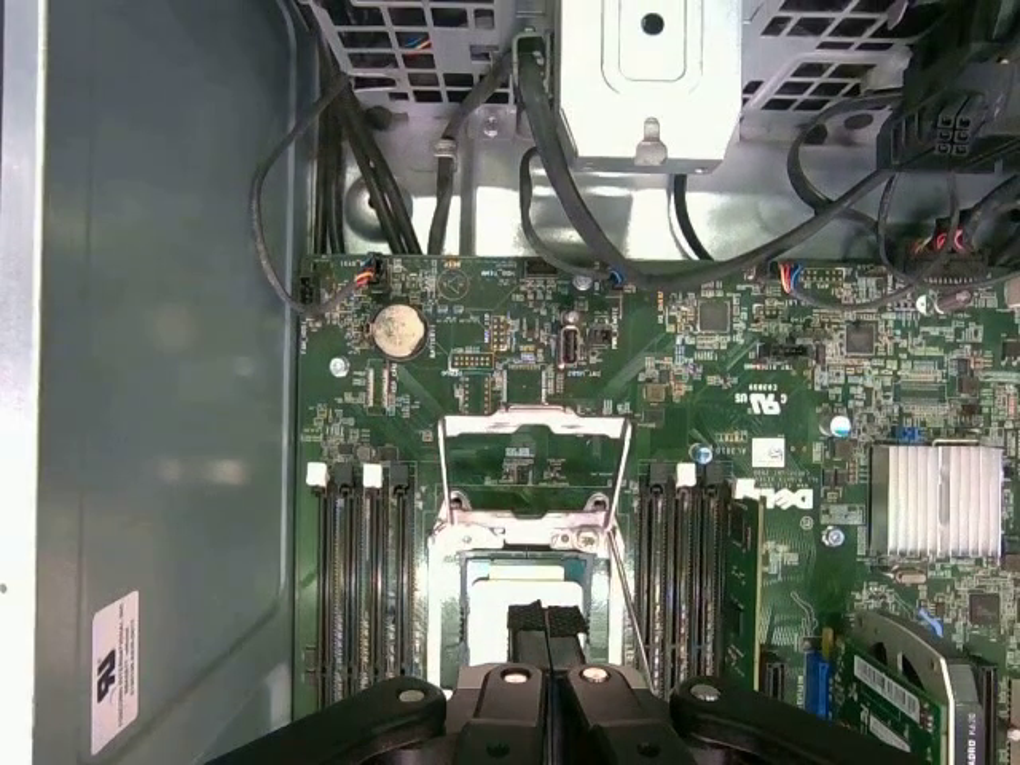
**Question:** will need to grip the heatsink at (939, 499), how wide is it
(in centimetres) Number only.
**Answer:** 4.9

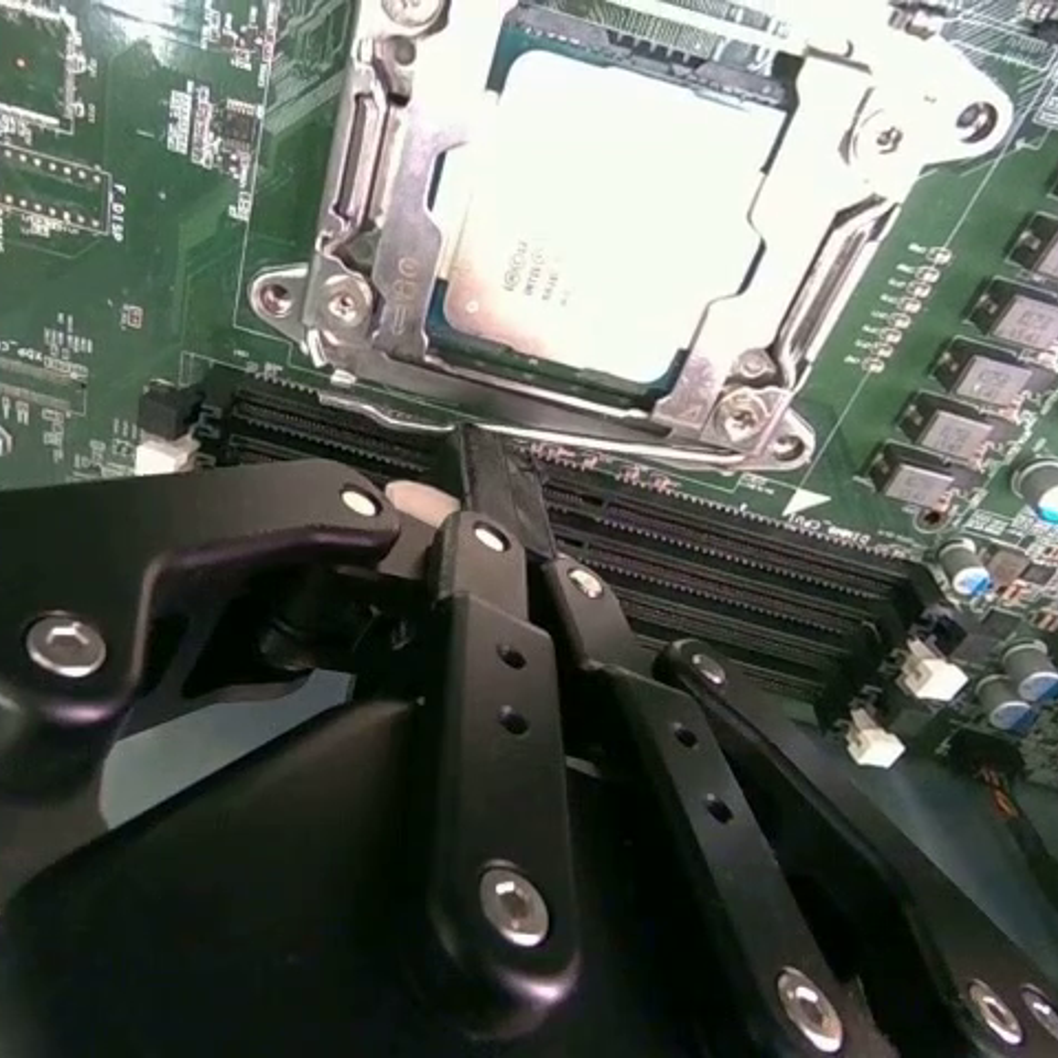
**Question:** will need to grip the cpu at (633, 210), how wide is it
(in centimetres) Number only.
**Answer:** 4.5

